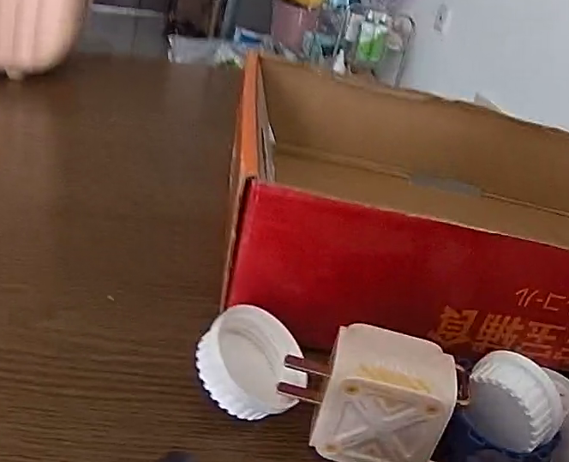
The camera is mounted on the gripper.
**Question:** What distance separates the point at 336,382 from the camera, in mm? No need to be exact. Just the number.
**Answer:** 203

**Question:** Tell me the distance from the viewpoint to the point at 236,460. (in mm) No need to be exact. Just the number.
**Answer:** 210

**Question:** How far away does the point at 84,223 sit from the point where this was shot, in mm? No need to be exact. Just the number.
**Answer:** 326

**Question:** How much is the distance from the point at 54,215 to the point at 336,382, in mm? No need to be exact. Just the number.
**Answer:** 196

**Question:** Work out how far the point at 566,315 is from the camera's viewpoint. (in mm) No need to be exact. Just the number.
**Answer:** 267

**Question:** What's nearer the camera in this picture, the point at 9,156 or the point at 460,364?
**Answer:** point at 460,364

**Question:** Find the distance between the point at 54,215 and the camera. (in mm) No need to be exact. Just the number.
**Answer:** 327

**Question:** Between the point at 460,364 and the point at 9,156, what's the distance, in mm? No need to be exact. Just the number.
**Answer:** 292

